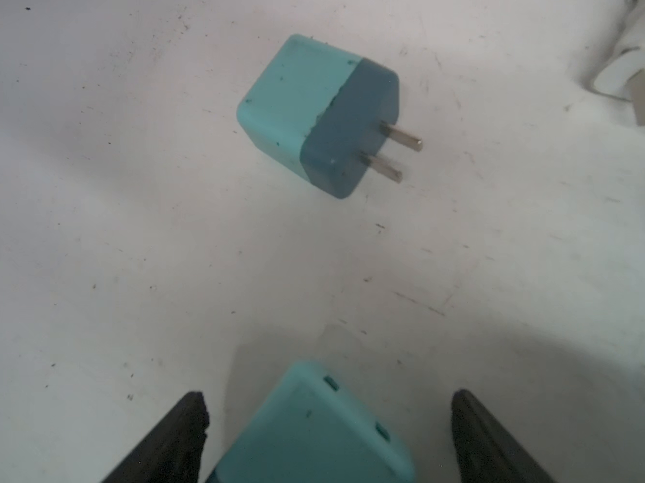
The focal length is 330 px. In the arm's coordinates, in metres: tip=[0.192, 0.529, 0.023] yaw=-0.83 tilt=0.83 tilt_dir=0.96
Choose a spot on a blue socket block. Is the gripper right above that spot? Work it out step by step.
Blue socket block: pixel (314, 459)
Spot straight below the gripper: (324, 407)
Gap right in the picture ~ 0.000 m
Gap up in the picture ~ -0.008 m
Picture right, in the arm's axes = (cos(yaw), sin(yaw)) = (cos(-0.83), sin(-0.83)) = (0.675, -0.738)
Picture up, in the arm's axes = (-sin(yaw), cos(yaw)) = (0.738, 0.675)
Move = gap right * picture right + gap up * picture up = 0.000 * (0.675, -0.738) + (-0.008) * (0.738, 0.675) = (-0.006, -0.005) m
Goal = tip + move = (0.192, 0.529) + (-0.006, -0.005) = (0.186, 0.524) m
Distance to move = sqrt((-0.006)**2 + (-0.005)**2) = 0.008 m
Lined up (within 0.02 m)? 0.008 < 0.02, so yes
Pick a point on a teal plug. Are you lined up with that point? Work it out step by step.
Teal plug: pixel (317, 112)
Spot straight below the gripper: (324, 407)
Gap right in the picture ~ 0.002 m
Gap up in the picture ~ 0.082 m
Picture right, in the arm's axes = (cos(yaw), sin(yaw)) = (cos(-0.83), sin(-0.83)) = (0.675, -0.738)
Picture up, in the arm's axes = (-sin(yaw), cos(yaw)) = (0.738, 0.675)
Move = gap right * picture right + gap up * picture up = 0.002 * (0.675, -0.738) + 0.082 * (0.738, 0.675) = (0.062, 0.054) m
Goal = tip + move = (0.192, 0.529) + (0.062, 0.054) = (0.254, 0.583) m
Distance to move = sqrt(0.062**2 + 0.054**2) = 0.082 m
Lined up (within 0.02 m)? 0.082 >= 0.02, so no
